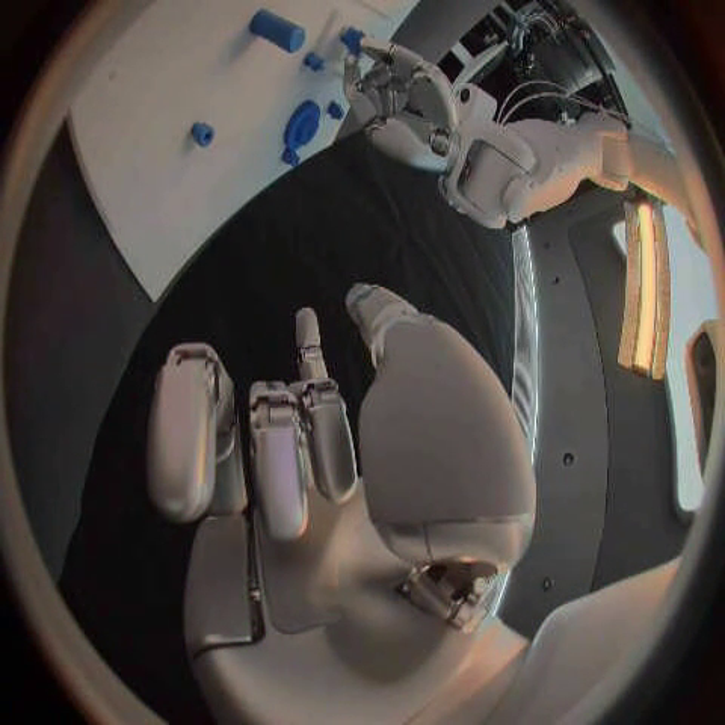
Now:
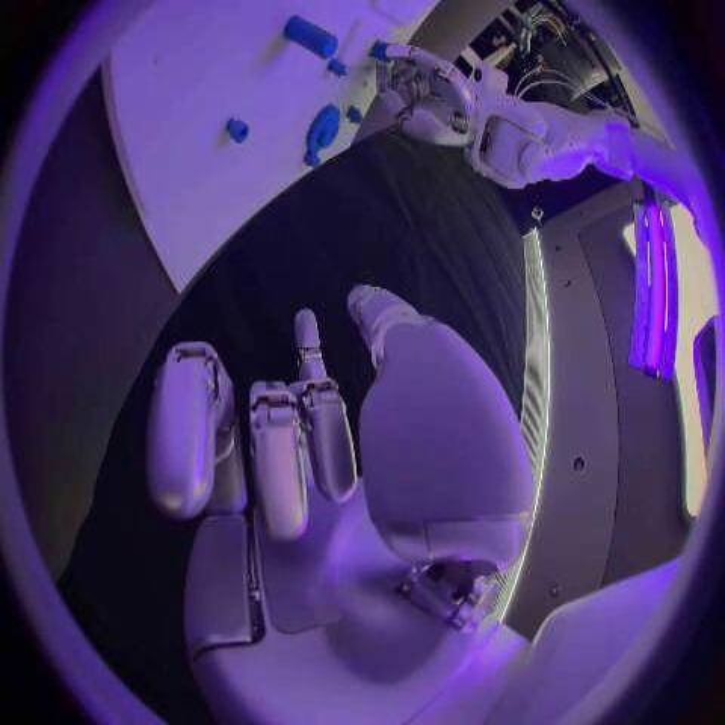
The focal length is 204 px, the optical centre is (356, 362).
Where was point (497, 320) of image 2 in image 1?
[485, 318]
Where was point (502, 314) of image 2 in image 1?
[490, 312]
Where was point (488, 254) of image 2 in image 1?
[477, 251]
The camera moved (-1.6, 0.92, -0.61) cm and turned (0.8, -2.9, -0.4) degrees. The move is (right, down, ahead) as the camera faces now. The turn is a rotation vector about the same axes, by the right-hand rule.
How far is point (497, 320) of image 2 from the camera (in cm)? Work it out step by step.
Same point in image 1: (485, 318)
Lens distortion: too large to triangulate
Estimated depth ~ 135.1 cm
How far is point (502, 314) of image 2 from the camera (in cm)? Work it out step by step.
Same point in image 1: (490, 312)
Lens distortion: too large to triangulate
Estimated depth ~ 140.5 cm
